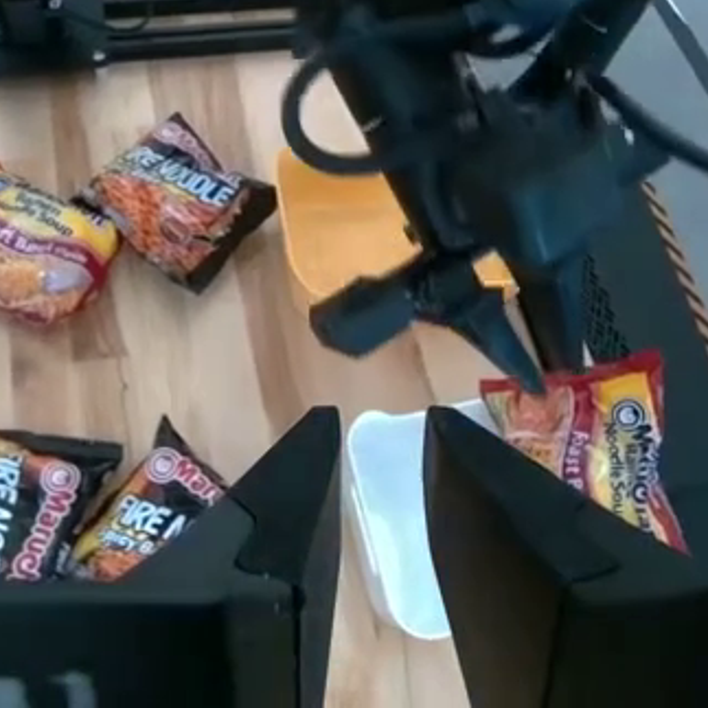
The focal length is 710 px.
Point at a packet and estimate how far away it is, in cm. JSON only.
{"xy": [185, 204], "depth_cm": 54.5}
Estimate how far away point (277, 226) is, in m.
0.601
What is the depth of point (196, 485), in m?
0.452
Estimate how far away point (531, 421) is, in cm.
47.5
